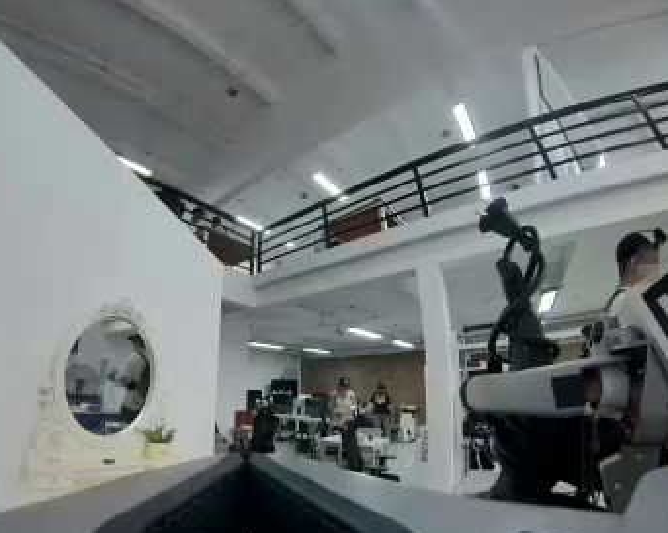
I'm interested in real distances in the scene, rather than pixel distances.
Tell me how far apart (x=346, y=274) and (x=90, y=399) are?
2858 millimetres

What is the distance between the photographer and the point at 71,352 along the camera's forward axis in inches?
34.35

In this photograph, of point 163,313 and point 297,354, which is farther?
point 297,354

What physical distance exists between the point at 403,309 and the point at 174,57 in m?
5.529

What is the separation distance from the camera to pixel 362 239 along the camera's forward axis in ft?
11.137

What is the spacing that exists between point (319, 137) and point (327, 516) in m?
5.634

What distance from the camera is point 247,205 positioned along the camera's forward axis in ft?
20.627

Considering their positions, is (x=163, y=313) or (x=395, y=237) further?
(x=395, y=237)

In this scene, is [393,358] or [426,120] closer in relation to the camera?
[426,120]

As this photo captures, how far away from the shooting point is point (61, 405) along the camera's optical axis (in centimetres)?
76.1

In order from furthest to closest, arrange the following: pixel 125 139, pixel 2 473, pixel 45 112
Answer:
pixel 125 139
pixel 45 112
pixel 2 473

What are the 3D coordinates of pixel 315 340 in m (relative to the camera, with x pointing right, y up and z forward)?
(-0.353, -1.544, 6.040)

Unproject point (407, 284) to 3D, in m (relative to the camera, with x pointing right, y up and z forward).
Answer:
(0.902, -0.205, 3.710)

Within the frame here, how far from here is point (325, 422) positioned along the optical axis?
200.39 inches

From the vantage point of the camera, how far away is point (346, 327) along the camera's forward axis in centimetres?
558.9

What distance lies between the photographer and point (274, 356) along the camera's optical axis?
576.9 cm

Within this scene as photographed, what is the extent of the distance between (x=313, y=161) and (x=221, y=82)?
215.5cm

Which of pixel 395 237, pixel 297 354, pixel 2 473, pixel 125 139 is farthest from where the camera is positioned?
pixel 297 354

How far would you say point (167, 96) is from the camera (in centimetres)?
408.0

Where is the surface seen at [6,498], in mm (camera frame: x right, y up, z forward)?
(-1054, -785, 392)

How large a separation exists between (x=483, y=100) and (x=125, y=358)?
234.31 inches

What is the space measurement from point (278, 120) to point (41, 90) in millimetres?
4128

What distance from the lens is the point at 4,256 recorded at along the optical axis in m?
0.726
